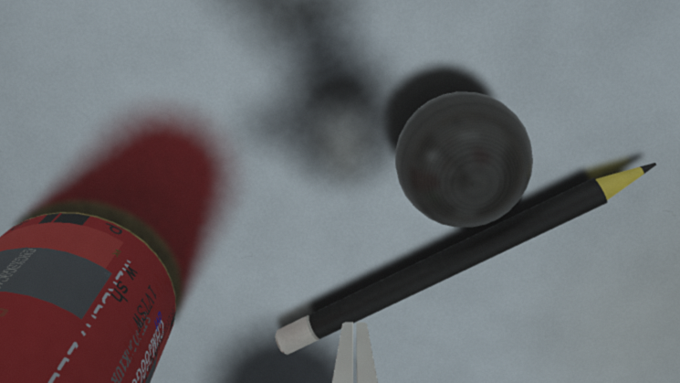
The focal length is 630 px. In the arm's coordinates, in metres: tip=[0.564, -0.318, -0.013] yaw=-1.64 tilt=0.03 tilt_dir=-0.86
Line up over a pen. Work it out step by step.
Pen: pixel (455, 259)
Going straight down, the gripper lands at: (350, 237)
Offset right in the picture ≈ 0.035 m
Offset up in the picture ≈ -0.005 m
Picture right, in the arm's axes = (cos(yaw), sin(yaw)) = (cos(-1.64), sin(-1.64)) = (-0.069, -0.998)
Picture up, in the arm's axes = (-sin(yaw), cos(yaw)) = (0.998, -0.069)
Move = offset right × picture right + offset up × picture up = 0.035 × (-0.069, -0.998) + (-0.005) × (0.998, -0.069) = (-0.007, -0.035) m
Target = tip + move = (0.564, -0.318) + (-0.007, -0.035) = (0.557, -0.353) m
Length of the move = √((-0.007)² + (-0.035)²) = 0.036 m
Already lined up (within 0.02 m)? 0.036 ≥ 0.02, so no
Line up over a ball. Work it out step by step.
Ball: pixel (464, 159)
Going straight down, the gripper lands at: (350, 237)
Offset right in the picture ≈ 0.030 m
Offset up in the picture ≈ 0.042 m
Picture right, in the arm's axes = (cos(yaw), sin(yaw)) = (cos(-1.64), sin(-1.64)) = (-0.069, -0.998)
Picture up, in the arm's axes = (-sin(yaw), cos(yaw)) = (0.998, -0.069)
Move = offset right × picture right + offset up × picture up = 0.030 × (-0.069, -0.998) + 0.042 × (0.998, -0.069) = (0.040, -0.033) m
Target = tip + move = (0.564, -0.318) + (0.040, -0.033) = (0.604, -0.351) m
Length of the move = √(0.040² + (-0.033)²) = 0.052 m
Already lined up (within 0.02 m)? 0.052 ≥ 0.02, so no
